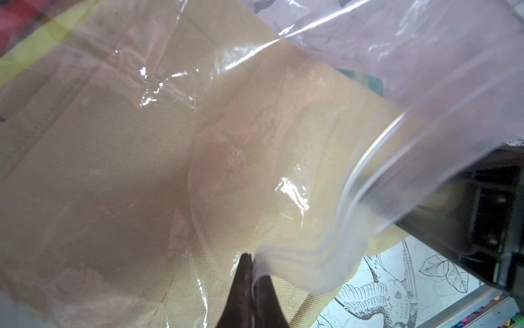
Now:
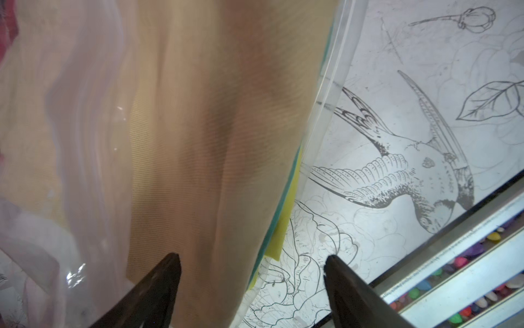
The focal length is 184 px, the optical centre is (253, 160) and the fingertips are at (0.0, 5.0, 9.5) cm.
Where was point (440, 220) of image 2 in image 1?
out of view
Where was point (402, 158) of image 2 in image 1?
[385, 287]
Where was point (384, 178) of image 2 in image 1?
[371, 299]
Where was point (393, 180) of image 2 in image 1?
[376, 301]
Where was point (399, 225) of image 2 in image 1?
out of view
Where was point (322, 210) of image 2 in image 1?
[325, 312]
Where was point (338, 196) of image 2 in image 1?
[339, 304]
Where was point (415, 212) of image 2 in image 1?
[383, 327]
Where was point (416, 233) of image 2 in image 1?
out of view
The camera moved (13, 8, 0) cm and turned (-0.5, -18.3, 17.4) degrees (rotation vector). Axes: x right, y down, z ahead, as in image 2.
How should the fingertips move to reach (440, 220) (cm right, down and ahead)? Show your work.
Match in image 1: out of view, so can't triangulate
Depth by eye ≈ 15.1 cm
Right of the camera ≈ 15.4 cm
Down from the camera ≈ 4.6 cm
From the fingertips = (right, down, depth) - fingertips = (15.4, 4.6, 15.1) - (0.0, 5.0, 9.5) = (15.4, -0.4, 5.6) cm
Between the fingers? no
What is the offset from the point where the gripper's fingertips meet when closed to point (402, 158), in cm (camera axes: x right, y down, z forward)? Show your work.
Match in image 1: (385, 287)
Lens distortion: small
Corrected for the turn = (385, 287) rotated by (0.5, 18.3, -17.4) degrees = (558, 263)
Shift in x = 558 - 402 = 156 px
Pixels from centre = 558 - 253 = 305 px
Depth = (focal length × move right - pixels from centre × move ahead) / shift = (184 × 13 - 305 × 0) / 156 = (2392 - 0) / 156 = 2392 / 156 = 15.3 cm
Right of the camera = (x - centre x) × depth / focal length = (402 - 253) × 15.3 / 184 = 12.4 cm
Down from the camera = (y - centre y) × depth / focal length = (158 - 160) × 15.3 / 184 = -0.2 cm
From the fingertips = (right, down, depth) - fingertips = (12.4, -0.2, 15.3) - (0.0, 5.0, 9.5) = (12.4, -5.2, 5.8) cm
Between the fingers? no
